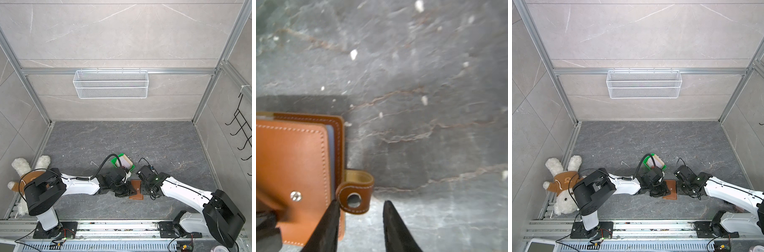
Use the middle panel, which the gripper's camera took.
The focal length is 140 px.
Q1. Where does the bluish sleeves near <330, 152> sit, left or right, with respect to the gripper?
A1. In the photo, the bluish sleeves near <330, 152> is found to the left of the gripper.

